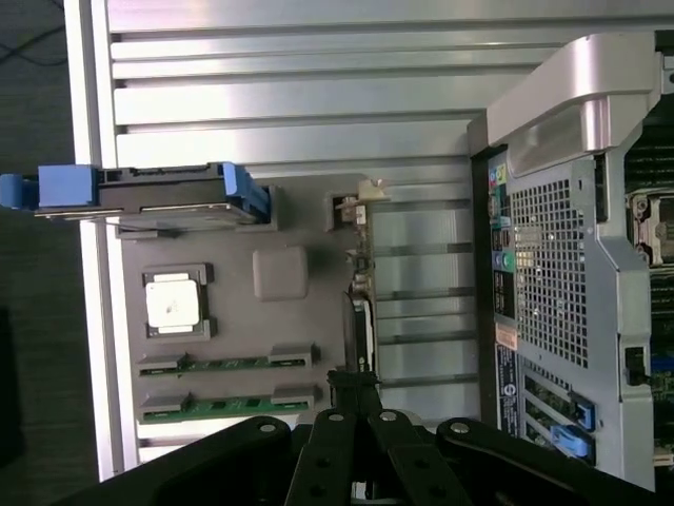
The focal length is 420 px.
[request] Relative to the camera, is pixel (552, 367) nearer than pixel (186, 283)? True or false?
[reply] true
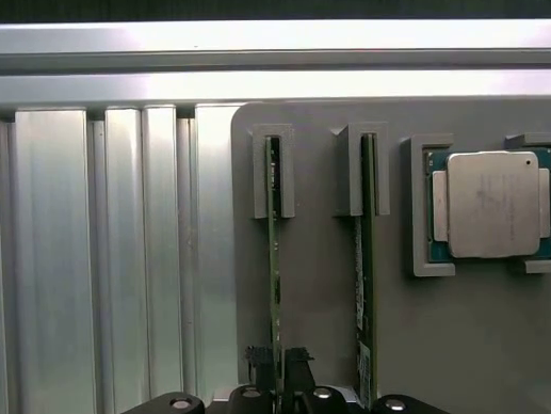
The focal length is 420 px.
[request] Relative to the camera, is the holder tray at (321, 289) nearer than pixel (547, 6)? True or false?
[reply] true
